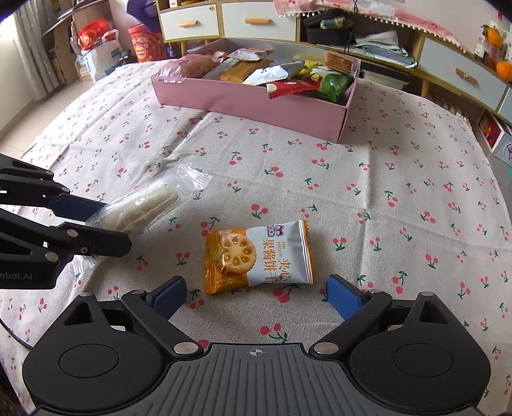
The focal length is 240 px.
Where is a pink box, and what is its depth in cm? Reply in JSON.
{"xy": [315, 117], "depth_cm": 22.0}
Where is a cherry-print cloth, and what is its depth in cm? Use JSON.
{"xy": [404, 208], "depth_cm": 18.4}
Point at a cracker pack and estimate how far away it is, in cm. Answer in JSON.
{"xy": [240, 257], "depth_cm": 15.3}
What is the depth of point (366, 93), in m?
0.300
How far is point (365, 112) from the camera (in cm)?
27.0
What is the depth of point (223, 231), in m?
0.169
